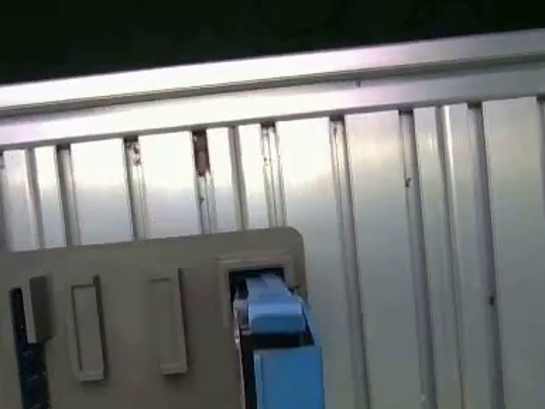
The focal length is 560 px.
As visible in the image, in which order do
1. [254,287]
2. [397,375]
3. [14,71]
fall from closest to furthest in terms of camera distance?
[254,287], [397,375], [14,71]

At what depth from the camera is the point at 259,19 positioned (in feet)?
3.708

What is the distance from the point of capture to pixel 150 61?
1.122m

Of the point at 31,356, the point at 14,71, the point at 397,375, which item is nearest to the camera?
the point at 31,356

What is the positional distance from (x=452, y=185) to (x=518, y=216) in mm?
41

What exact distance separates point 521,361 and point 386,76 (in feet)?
0.587

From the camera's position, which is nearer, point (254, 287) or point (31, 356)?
point (254, 287)

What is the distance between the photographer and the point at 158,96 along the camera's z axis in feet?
1.043

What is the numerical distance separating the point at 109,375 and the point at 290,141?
0.164 meters

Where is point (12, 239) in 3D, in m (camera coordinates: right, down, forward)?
(-0.148, 0.020, 0.310)

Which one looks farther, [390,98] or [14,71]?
[14,71]

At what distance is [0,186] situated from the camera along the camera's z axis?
12.33 inches

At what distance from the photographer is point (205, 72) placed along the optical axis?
1.038 ft

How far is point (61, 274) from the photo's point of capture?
0.301 meters

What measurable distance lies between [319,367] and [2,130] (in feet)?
0.791

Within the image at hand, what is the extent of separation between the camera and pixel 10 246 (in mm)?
311

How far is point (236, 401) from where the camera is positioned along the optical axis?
30.1cm

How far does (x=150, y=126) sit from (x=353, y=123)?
11.4cm

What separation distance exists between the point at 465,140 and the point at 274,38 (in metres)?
0.866

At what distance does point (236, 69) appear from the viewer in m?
0.317

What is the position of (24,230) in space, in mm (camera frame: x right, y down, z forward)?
(-140, 15, 309)

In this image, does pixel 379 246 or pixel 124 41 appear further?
pixel 124 41

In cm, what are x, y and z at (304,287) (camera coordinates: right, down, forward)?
(1.7, 4.6, 31.0)
